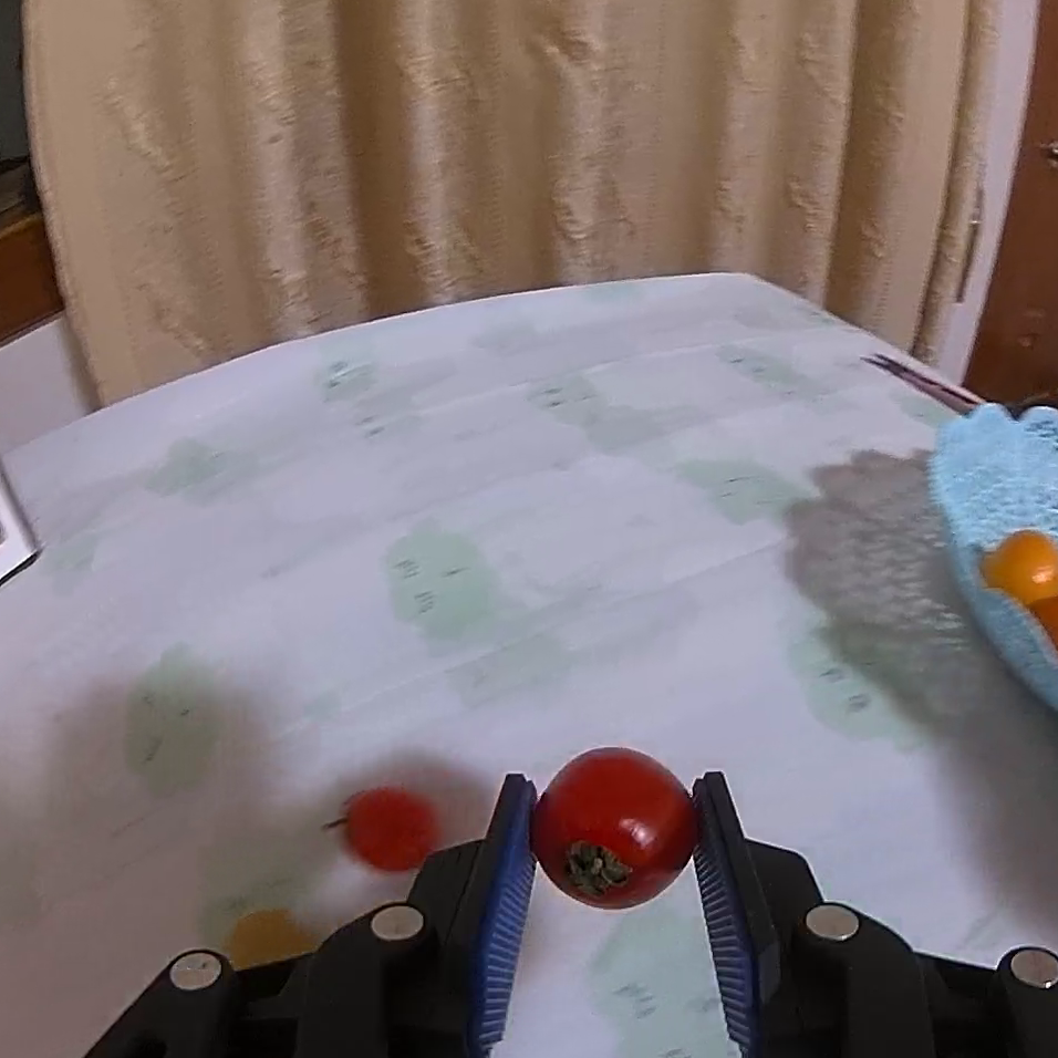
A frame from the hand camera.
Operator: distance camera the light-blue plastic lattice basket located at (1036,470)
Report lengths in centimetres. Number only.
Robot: 29.9
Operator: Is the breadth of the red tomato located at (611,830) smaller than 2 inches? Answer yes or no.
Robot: Yes.
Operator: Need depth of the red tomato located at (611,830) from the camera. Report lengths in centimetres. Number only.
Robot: 10.8
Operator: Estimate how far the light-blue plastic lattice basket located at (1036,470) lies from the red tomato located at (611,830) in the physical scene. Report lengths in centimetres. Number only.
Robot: 31.1
